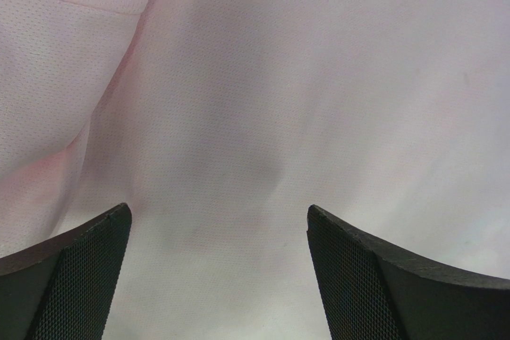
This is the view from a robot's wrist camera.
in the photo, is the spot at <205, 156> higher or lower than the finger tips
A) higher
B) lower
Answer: A
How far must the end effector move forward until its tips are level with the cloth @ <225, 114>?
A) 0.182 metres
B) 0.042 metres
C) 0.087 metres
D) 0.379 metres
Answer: B
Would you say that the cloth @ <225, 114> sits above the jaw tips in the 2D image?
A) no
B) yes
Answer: B
